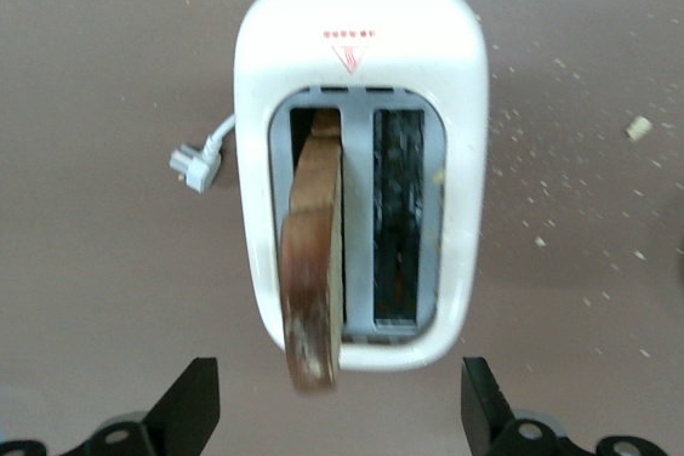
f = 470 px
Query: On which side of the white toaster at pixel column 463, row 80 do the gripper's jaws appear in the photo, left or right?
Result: Left.
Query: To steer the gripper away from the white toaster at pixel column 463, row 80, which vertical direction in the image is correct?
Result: Down.
